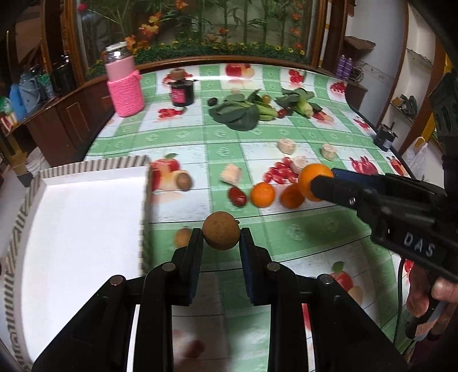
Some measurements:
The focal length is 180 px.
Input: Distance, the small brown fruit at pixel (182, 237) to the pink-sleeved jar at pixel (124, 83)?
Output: 34.8 centimetres
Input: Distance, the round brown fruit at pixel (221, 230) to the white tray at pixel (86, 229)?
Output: 18.3 centimetres
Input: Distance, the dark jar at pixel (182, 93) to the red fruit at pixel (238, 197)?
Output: 29.1 centimetres
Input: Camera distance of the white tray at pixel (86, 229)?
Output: 17.1 centimetres
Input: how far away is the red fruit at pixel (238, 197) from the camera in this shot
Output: 20.6 centimetres
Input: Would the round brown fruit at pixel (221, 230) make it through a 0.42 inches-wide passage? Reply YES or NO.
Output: NO
